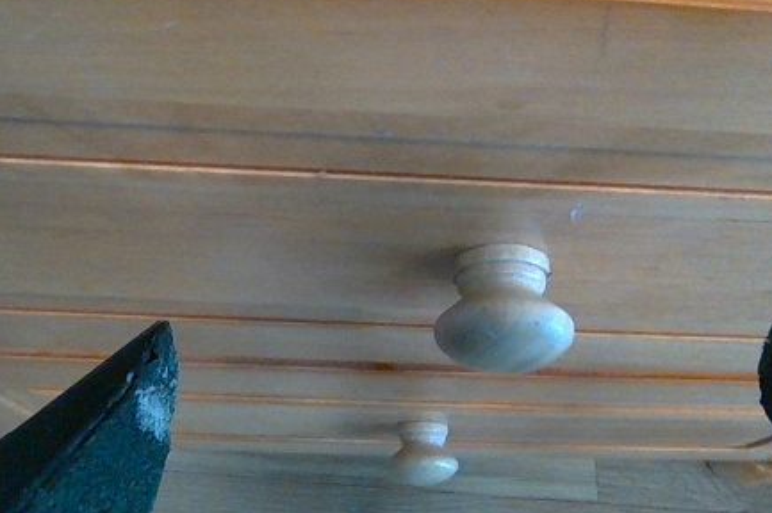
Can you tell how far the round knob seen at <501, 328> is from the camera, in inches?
Somewhere near 4.6in.

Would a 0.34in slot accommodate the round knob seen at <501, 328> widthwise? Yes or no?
no

